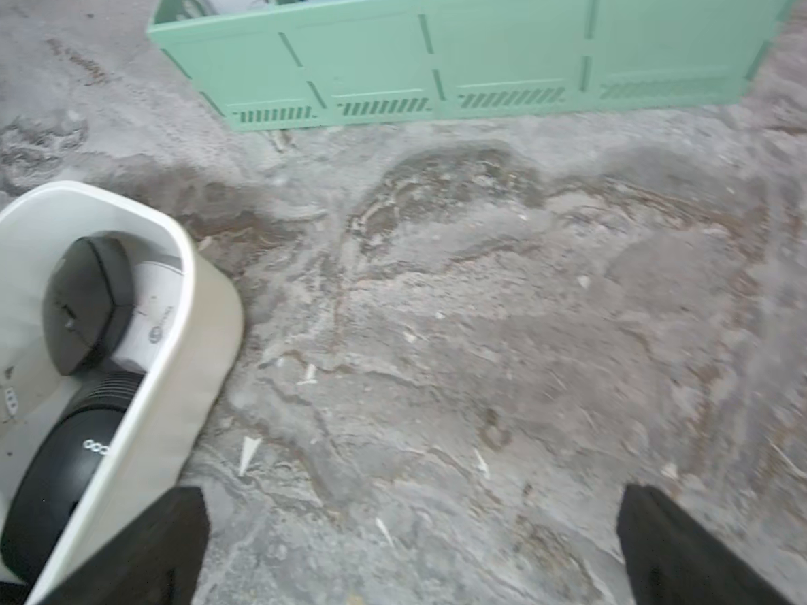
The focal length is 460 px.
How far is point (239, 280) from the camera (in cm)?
29.3
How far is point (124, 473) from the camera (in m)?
0.201
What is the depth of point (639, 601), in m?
0.089
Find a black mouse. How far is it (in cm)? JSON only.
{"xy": [90, 282], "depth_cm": 25.6}
